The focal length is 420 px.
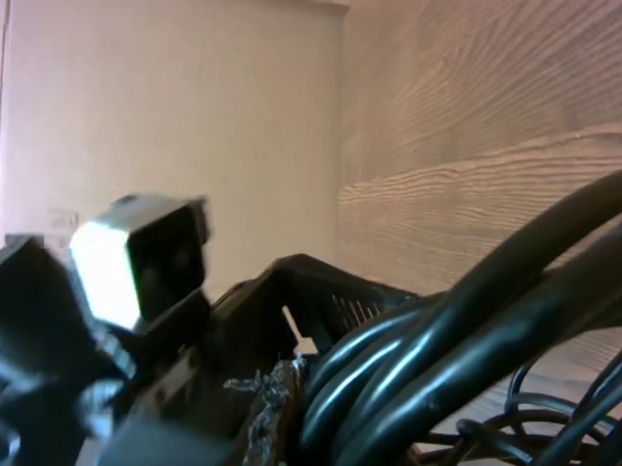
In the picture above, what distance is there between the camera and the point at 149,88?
2.916 ft

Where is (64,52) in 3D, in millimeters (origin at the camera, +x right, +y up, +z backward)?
(-491, 361, -855)

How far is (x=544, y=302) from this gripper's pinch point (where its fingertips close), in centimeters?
5.7

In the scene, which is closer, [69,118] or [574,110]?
[574,110]

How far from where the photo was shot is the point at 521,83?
1.122 ft

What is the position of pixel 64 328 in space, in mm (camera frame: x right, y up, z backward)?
(-120, -47, -211)

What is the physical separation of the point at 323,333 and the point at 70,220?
0.801 m

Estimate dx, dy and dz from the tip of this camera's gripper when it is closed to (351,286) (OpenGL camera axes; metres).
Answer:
(0.016, 0.008, -0.113)

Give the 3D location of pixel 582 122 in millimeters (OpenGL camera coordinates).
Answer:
(188, 77, -280)

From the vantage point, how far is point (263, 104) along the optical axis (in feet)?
3.071

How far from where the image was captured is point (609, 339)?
0.851 feet

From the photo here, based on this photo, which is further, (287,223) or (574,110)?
(287,223)

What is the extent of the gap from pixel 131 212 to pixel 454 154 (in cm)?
37.1

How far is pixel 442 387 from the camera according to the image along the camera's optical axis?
52 millimetres

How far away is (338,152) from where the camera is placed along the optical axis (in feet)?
3.073

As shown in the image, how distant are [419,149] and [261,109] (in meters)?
0.500

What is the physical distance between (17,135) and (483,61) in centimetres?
86.3

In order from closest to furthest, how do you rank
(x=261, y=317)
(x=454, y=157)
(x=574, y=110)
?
1. (x=261, y=317)
2. (x=574, y=110)
3. (x=454, y=157)

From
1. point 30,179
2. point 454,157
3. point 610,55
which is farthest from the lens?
point 30,179

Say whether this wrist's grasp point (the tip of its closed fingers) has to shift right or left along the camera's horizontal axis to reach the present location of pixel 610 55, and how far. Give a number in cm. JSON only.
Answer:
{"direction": "right", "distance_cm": 18.9}

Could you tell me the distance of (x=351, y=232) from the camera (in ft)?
2.744

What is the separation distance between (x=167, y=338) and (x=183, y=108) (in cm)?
80.9

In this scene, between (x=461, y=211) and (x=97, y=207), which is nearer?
(x=461, y=211)

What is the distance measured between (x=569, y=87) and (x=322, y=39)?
76.5cm

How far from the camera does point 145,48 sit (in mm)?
886

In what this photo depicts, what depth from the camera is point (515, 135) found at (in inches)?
13.80

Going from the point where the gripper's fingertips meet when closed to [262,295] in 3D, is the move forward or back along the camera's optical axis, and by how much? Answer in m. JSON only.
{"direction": "forward", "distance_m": 0.118}
